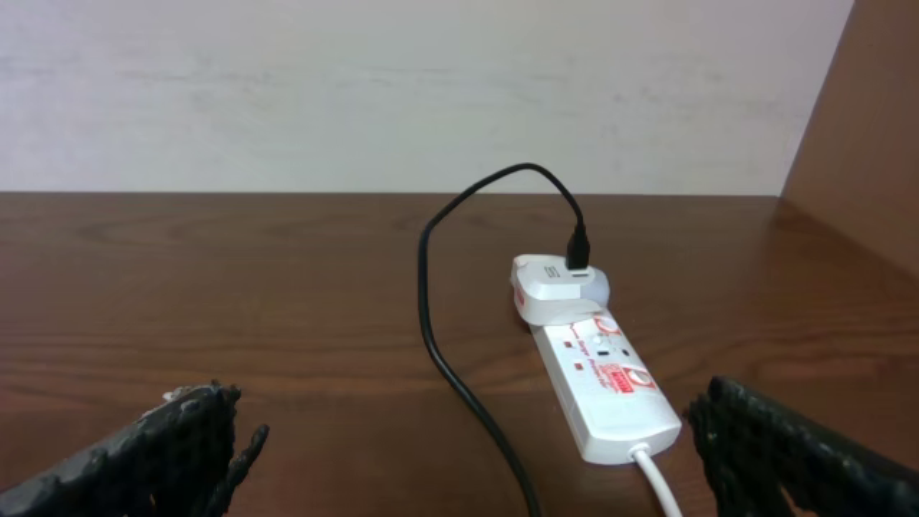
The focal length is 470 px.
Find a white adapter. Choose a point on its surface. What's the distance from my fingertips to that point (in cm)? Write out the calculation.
Where the fingertips would meet: pixel (454, 427), depth ≈ 9.5 cm
White adapter: pixel (623, 421), depth ≈ 28.0 cm
Forward = object depth − fingertip depth = 28.0 − 9.5 = 18.5 cm
Right of the fingertips ≈ 10.2 cm
Down from the fingertips ≈ 6.5 cm
Total distance = √(forward² + right² + down²) = √(18.5² + 10.2² + 6.5²) = 22.1 cm
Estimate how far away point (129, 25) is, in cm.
48.8
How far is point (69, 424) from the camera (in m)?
0.288
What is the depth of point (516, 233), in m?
0.539
